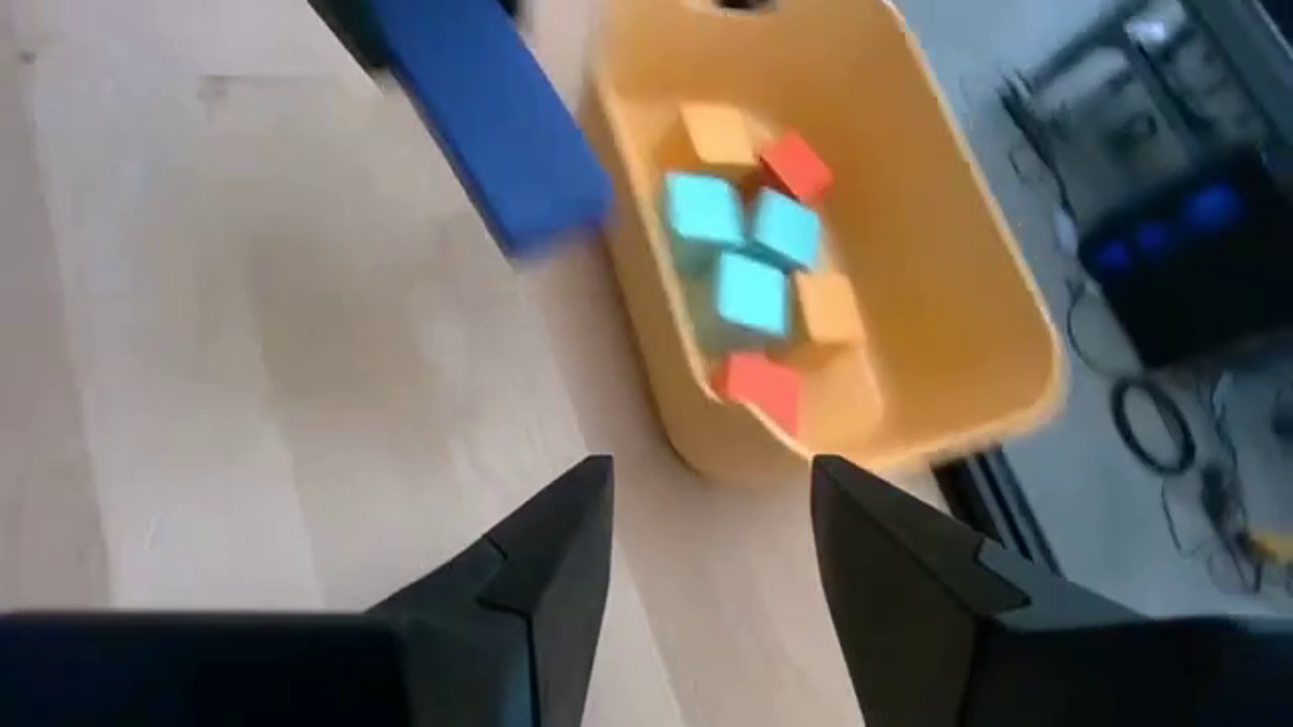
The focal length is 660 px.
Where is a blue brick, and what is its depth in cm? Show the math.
Position in the image: (702, 202)
Edges: (698, 175), (709, 267)
Apparent size = √((709 - 698)² + (267 - 175)²) = 93 px
Physical size ≈ 3.8 cm
Depth = focal length · physical size / apparent size = 660 · 3.8 / 93 = 27.0 cm
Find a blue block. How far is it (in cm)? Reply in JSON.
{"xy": [788, 223], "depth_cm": 27.7}
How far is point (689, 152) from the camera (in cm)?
27.5
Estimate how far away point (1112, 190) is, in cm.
230.4
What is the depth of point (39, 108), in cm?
20.7
